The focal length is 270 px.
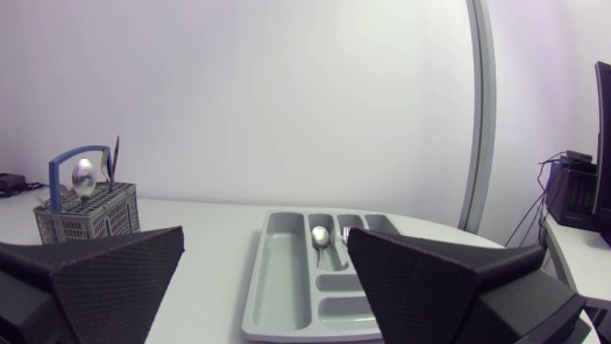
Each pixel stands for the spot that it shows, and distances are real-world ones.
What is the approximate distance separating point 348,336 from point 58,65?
121.6 centimetres

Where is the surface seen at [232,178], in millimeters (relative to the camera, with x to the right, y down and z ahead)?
(-224, 20, 792)

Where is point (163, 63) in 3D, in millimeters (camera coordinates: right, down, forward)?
(-435, -344, 690)

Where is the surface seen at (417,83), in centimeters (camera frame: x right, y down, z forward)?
(38.0, -28.9, 79.3)

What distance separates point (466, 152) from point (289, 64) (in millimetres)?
711

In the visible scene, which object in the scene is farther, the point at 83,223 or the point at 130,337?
the point at 83,223

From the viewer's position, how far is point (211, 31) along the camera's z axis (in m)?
0.688

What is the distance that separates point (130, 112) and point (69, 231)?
1.806 feet

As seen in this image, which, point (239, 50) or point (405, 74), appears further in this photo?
point (405, 74)

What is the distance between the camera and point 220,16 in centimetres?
68.1

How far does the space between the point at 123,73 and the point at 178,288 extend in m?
0.724

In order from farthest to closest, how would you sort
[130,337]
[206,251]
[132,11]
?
1. [132,11]
2. [206,251]
3. [130,337]

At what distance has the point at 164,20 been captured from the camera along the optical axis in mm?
658

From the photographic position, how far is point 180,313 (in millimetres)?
303

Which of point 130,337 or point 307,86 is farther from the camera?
point 307,86

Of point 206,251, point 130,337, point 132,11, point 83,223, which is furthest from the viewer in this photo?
point 132,11

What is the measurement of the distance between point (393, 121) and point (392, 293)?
80.7 cm

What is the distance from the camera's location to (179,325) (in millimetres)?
278

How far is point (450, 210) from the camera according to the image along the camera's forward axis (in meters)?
0.904

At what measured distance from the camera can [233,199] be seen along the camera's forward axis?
0.806 meters

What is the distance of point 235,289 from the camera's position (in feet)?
1.250

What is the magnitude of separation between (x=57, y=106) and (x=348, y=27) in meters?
1.105

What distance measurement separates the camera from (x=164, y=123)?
733mm
